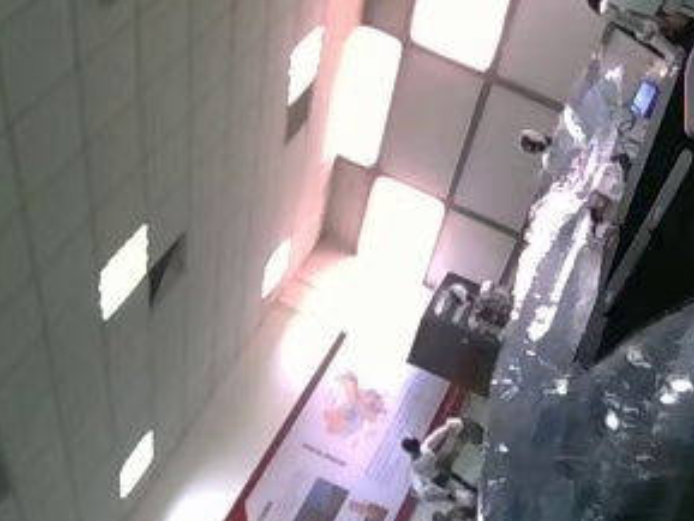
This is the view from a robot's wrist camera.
depth of the spot at pixel (116, 282)
Use m. Roughly is fine.
Approximately 6.5 m.
What's the range from the camera to the spot at pixel (73, 406), in m? Roughly is fine.
Approximately 6.7 m.
I want the one farther from the camera, the spot at pixel (416, 286) or the spot at pixel (200, 111).
The spot at pixel (416, 286).
Find the depth of the spot at pixel (236, 22). Use m. Roughly is fine.
Approximately 6.6 m.
Which has more distance from the camera: the spot at pixel (507, 174) or the spot at pixel (123, 310)?
The spot at pixel (507, 174).
I need the actual distance from the spot at pixel (73, 406) to the spot at pixel (200, 111), not the on-screen one. Use m. Roughly is fine.
Approximately 2.2 m.
what is distance between the spot at pixel (416, 286) and the spot at pixel (236, 22)
Use m. Roughly is fine.
Approximately 4.3 m.
